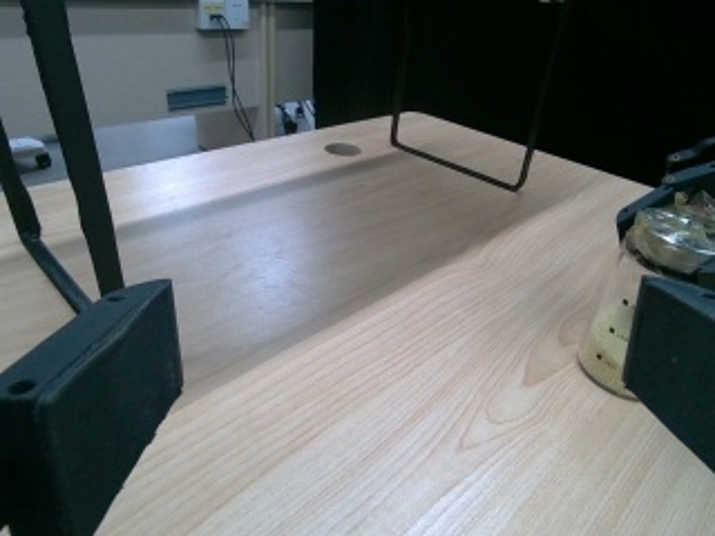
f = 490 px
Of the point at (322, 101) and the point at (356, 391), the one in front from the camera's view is the point at (356, 391).
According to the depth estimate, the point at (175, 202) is 57.8cm from the camera.
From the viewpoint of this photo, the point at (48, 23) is 19.2cm away.
